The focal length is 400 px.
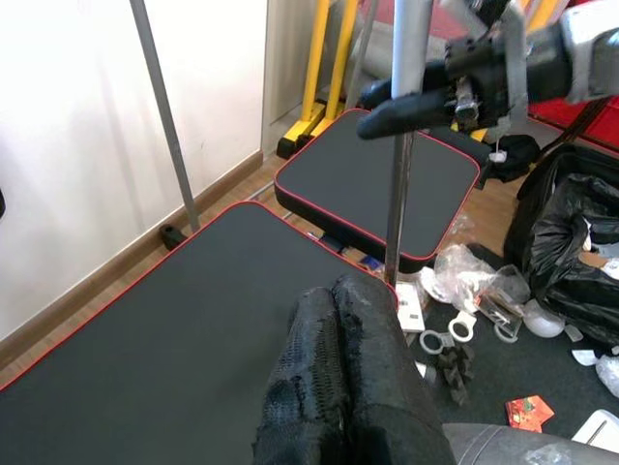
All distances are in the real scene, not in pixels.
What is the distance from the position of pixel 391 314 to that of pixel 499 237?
131.1cm

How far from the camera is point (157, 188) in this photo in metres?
0.95

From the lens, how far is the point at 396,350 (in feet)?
0.22

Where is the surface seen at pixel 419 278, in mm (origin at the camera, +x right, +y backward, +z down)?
(283, -1067, 124)

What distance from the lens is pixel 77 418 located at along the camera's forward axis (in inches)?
14.65

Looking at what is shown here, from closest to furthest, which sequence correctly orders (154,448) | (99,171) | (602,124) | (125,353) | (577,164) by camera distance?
1. (154,448)
2. (125,353)
3. (99,171)
4. (577,164)
5. (602,124)

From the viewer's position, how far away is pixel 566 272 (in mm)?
963

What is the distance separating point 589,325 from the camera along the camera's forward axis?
3.221 feet

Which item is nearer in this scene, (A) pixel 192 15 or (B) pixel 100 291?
(A) pixel 192 15

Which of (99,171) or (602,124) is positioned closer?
(99,171)

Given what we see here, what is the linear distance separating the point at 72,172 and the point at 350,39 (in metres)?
0.89

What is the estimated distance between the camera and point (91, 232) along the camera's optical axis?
33.48 inches

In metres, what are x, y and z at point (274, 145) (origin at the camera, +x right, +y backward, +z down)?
(-0.142, -1.362, -0.303)

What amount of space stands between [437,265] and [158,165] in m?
0.76

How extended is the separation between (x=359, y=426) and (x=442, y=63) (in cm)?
29.6

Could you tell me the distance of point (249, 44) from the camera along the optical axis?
98.2 cm

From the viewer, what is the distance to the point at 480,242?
4.033 ft

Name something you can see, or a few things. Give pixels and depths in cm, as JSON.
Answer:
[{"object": "black bag", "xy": [576, 250], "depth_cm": 95.8}]
